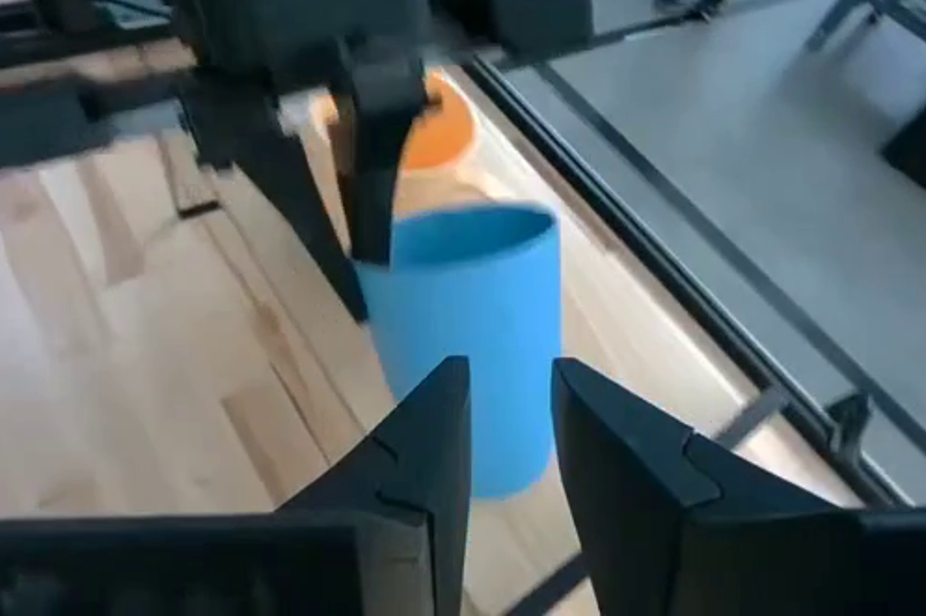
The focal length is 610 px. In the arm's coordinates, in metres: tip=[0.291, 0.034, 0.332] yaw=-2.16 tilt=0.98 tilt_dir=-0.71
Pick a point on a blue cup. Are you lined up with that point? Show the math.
Blue cup: pixel (464, 298)
Spot straight below the gripper: (387, 609)
Offset right in the image: about -0.001 m
Offset up in the image: about 0.059 m
Image right, in the arm's axes = (cos(yaw), sin(yaw)) = (cos(-2.16), sin(-2.16)) = (-0.556, -0.831)
Image up, in the arm's axes = (-sin(yaw), cos(yaw)) = (0.831, -0.556)
Move = offset right * image right + offset up * image up = -0.001 * (-0.556, -0.831) + 0.059 * (0.831, -0.556) = (0.050, -0.032) m
New position = tip + move = (0.291, 0.034) + (0.050, -0.032) = (0.341, 0.002) m
Distance to move = sqrt(0.050^2 + (-0.032)^2) = 0.059 m
Lined up (within 0.02 m)? 0.059 >= 0.02, so no
